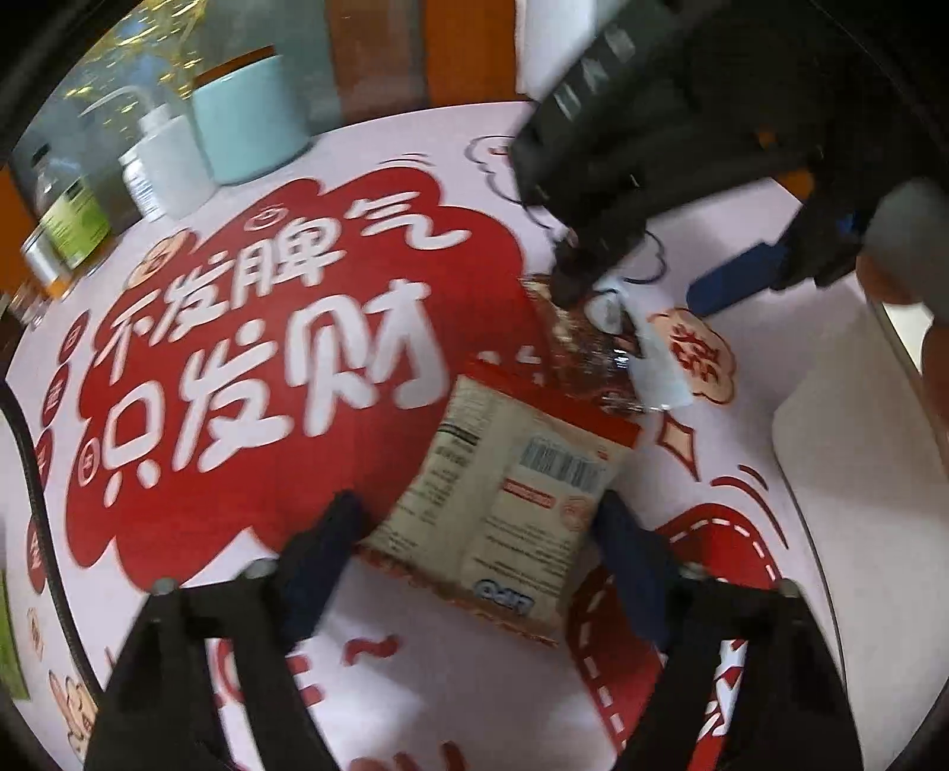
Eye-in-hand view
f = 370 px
> Would the teal canister have to move leftward in the picture to reach its centre?
No.
> If a background remover erased everything farther away than the nearer of the cream snack packet near (x=519, y=467) and the teal canister, would the cream snack packet near (x=519, y=467) survive?
Yes.
> If a person has spotted the cream snack packet near (x=519, y=467), is looking leftward in the picture the right advice for finding the teal canister?
Yes.
> Would the lens need a shorter focus distance for the cream snack packet near (x=519, y=467) than for the teal canister?
Yes.
